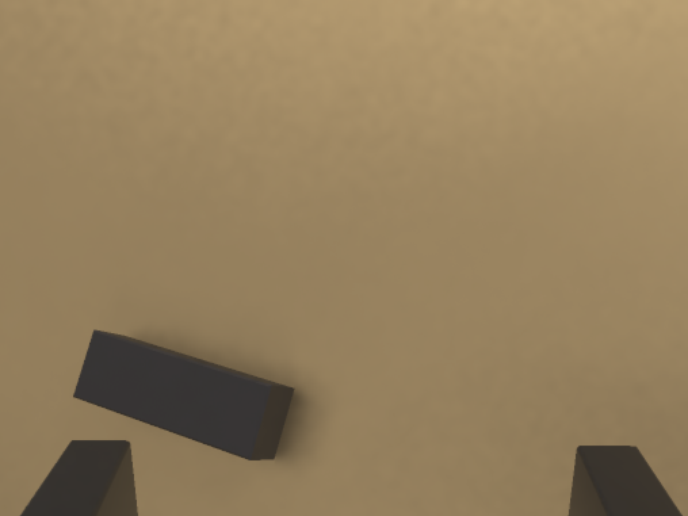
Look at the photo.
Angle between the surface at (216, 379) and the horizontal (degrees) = 0 deg
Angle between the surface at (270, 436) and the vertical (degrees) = 0 deg
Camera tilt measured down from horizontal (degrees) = 66 deg
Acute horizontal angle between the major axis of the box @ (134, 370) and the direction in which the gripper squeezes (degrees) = 16 deg
